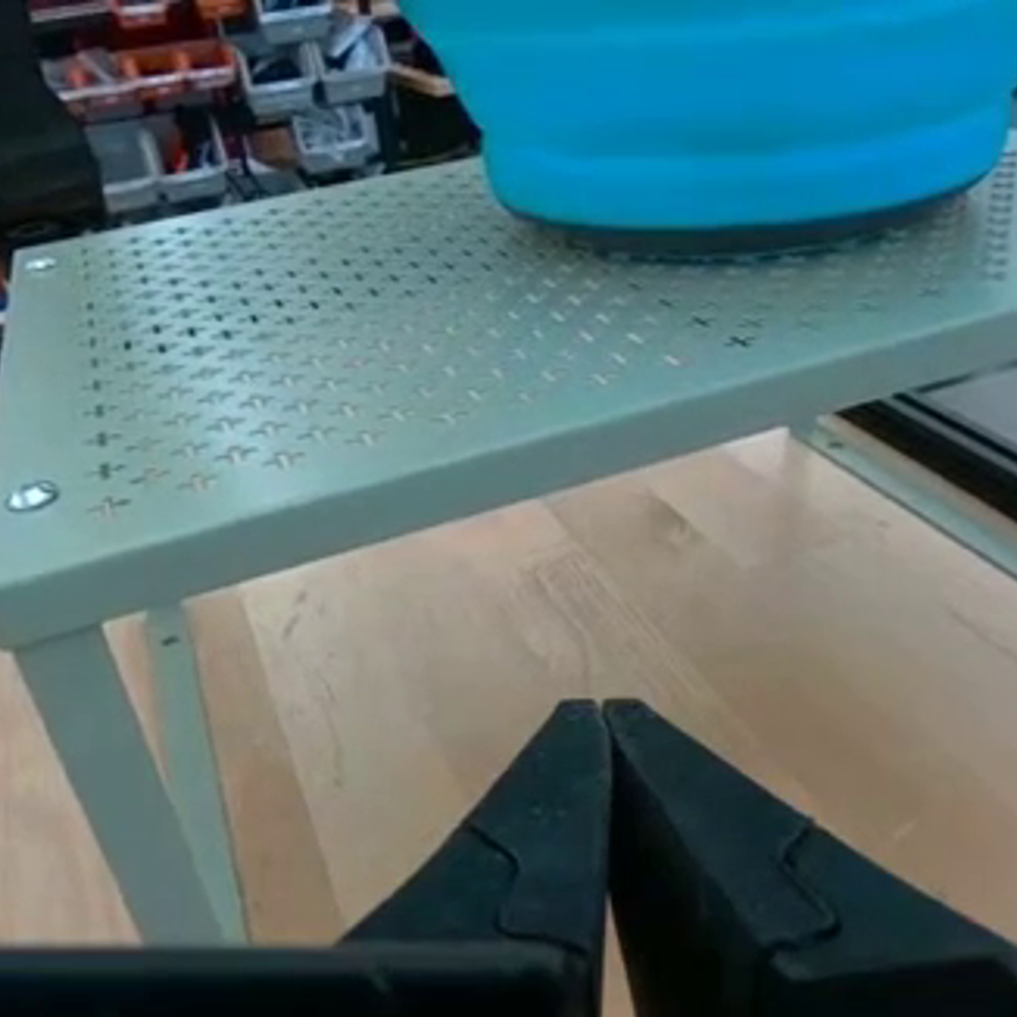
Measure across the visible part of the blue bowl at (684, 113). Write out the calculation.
Actual span ~ 13.0 cm
Edge pixels: (475, 116), (1009, 116)
Span in the image = 1009 - 475 = 534 px
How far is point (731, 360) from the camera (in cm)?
20.1
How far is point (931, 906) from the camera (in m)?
0.062
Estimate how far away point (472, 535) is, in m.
0.445
